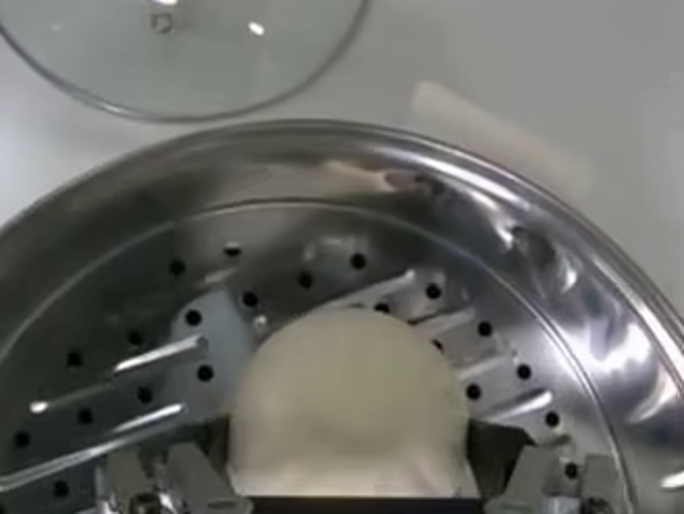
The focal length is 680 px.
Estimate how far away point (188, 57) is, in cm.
46.4
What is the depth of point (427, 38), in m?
0.50
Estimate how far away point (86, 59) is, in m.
0.46
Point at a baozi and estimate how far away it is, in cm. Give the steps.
Position in the image: (346, 402)
Endpoints: (235, 401), (466, 401)
Apparent size = 466 - 235 = 231 px
Physical size: about 7.8 cm
Depth = focal length * physical size / apparent size = 680 * 7.8 / 231 = 23.0 cm
